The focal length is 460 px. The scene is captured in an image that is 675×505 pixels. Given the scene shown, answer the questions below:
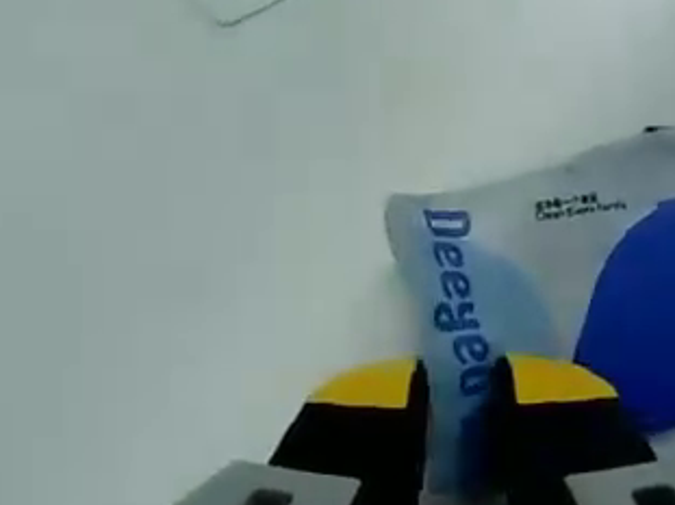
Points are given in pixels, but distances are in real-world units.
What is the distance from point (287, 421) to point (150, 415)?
0.046 m

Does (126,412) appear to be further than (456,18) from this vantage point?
No

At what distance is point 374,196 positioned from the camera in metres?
0.171

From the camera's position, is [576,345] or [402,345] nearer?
[576,345]

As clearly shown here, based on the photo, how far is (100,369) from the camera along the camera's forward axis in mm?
141

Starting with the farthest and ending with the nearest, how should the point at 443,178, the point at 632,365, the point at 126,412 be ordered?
the point at 443,178 → the point at 126,412 → the point at 632,365

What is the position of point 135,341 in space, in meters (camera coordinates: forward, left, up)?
(0.146, 0.071, -0.033)

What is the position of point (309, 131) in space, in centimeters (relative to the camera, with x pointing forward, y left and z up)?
(18.3, 1.2, 4.9)

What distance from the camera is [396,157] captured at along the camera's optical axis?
0.178 m

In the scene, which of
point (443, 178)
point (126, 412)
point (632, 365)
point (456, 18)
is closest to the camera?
point (632, 365)

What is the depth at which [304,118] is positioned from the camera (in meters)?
0.185

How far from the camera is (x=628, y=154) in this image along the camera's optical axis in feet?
0.415

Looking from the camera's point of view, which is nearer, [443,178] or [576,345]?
[576,345]

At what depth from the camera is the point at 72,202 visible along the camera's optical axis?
0.166m

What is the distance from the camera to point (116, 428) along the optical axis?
134mm

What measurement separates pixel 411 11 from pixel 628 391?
20.8cm

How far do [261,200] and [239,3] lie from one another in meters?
0.124

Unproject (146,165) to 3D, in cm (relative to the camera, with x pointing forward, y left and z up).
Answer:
(17.4, 8.0, 3.1)

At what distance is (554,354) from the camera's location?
122 mm

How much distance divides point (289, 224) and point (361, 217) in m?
0.026

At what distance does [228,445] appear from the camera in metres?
0.134

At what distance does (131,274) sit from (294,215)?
65mm

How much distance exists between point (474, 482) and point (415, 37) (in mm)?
198
